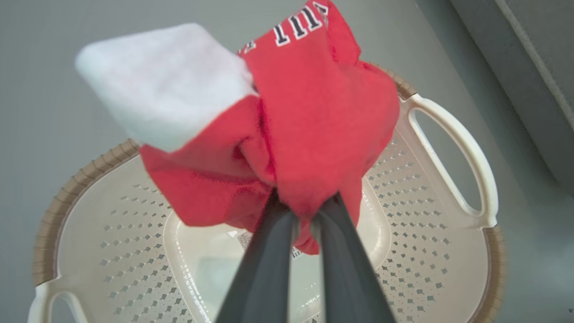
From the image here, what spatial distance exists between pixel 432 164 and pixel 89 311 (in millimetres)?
282

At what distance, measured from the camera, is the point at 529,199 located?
36.2 centimetres

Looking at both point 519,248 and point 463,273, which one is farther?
point 519,248

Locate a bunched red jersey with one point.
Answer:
(308, 126)

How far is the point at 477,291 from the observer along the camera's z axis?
193 millimetres

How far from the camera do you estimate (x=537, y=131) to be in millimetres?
310

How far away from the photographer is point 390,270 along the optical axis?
11.39 inches

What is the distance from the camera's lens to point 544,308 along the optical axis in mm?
338

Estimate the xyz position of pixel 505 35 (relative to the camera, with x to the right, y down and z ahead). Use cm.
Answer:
(26.4, -15.2, 29.0)

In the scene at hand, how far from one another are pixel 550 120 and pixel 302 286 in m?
0.348

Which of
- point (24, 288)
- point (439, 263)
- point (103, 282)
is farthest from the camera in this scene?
point (24, 288)

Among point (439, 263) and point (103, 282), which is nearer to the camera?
point (103, 282)

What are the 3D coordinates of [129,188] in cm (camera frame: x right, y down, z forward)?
(-12.1, 2.1, 20.7)

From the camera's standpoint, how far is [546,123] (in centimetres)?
29.1

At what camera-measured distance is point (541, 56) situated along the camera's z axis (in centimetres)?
25.8

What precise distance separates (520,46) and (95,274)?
1.542 feet

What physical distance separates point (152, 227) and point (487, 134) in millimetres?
457

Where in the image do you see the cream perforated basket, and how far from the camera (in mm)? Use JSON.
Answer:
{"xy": [437, 265], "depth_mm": 238}

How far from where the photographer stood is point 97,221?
0.643 feet
